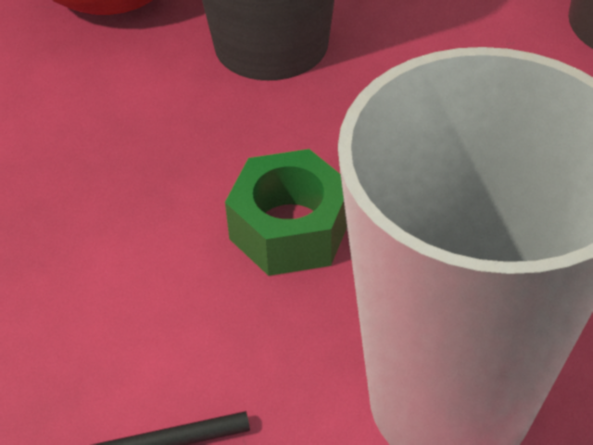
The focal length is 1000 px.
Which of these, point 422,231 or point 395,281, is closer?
point 395,281

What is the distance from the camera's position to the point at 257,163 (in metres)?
0.356

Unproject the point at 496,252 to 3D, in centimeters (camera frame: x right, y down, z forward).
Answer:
(5.9, 0.9, 29.7)

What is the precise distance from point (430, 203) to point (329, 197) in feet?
0.214

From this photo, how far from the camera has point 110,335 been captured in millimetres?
335

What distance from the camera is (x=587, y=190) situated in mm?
258

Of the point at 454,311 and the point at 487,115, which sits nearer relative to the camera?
the point at 454,311

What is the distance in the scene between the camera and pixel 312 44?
1.338 ft

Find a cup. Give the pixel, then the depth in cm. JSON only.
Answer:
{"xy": [479, 195], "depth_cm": 28.5}

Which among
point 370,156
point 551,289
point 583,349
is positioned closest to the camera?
point 551,289

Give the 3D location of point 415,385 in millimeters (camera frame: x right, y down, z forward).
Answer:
(31, 42, 261)

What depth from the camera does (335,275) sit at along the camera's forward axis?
34.9cm

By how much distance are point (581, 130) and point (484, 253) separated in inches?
2.33

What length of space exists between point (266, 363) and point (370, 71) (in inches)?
5.80

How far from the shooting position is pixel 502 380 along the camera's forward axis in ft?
0.818

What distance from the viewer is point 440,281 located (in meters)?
0.216

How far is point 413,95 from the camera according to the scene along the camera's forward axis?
256 mm

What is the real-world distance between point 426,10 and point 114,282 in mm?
191
